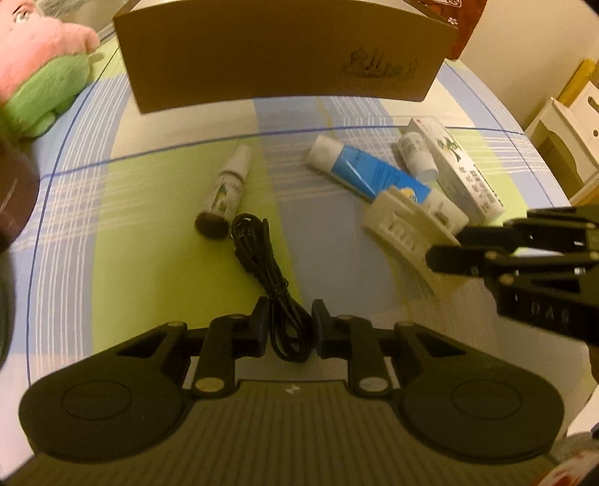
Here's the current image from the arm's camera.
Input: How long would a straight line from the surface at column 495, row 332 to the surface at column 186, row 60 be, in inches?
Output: 14.0 in
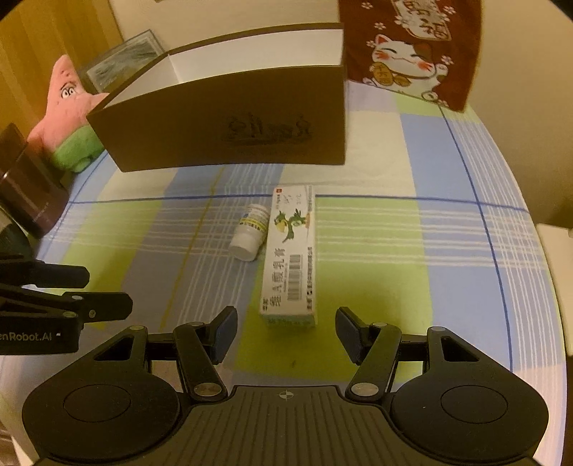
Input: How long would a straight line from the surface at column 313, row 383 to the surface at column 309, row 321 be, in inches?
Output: 1.8 in
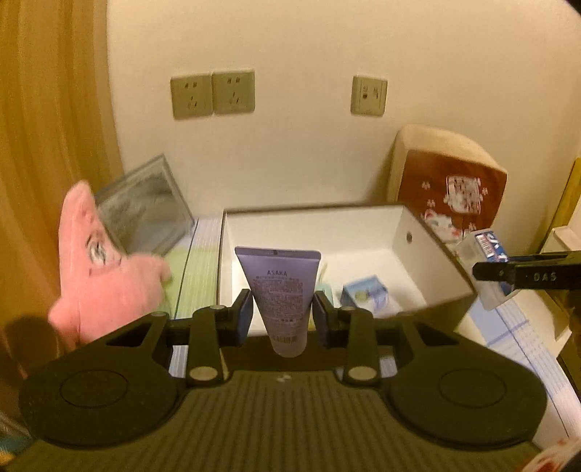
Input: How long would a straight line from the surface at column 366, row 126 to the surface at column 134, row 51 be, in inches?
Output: 21.2 in
